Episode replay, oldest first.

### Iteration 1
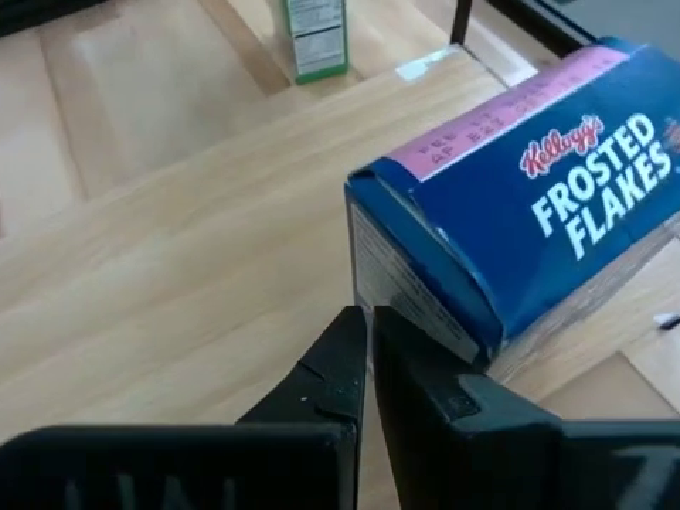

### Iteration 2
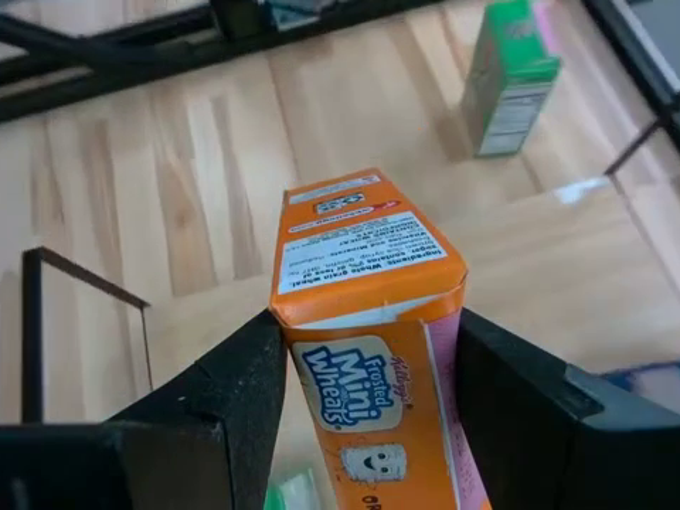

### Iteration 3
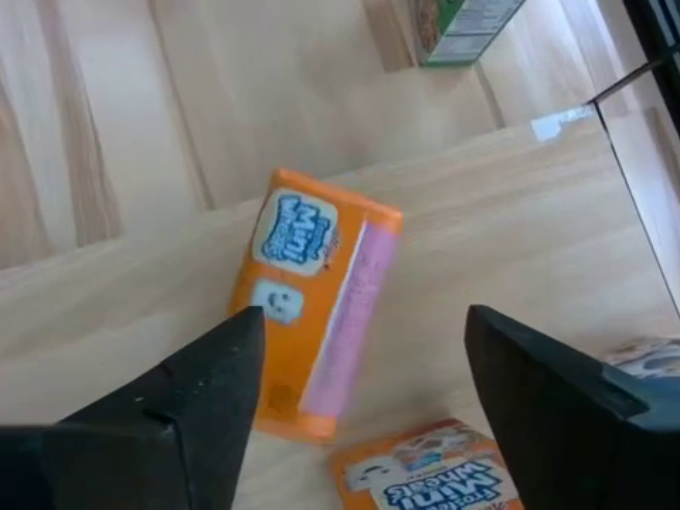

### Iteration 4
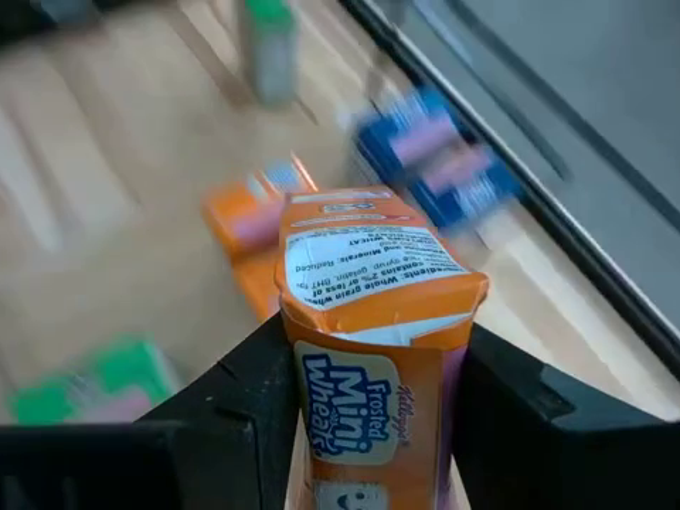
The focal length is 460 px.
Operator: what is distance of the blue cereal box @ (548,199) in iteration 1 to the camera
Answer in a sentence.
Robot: It's about 3.3 inches away.
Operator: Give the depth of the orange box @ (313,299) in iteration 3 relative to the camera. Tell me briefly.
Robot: Roughly 5.0 inches.
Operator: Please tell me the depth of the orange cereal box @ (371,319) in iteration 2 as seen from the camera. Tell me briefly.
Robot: Depth: 3.6 inches.
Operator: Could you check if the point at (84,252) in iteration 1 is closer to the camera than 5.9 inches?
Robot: No
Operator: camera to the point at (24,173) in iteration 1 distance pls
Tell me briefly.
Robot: 12.6 inches, roughly.
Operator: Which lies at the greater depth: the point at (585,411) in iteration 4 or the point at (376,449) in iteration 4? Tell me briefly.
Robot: Probably the point at (376,449) in iteration 4.
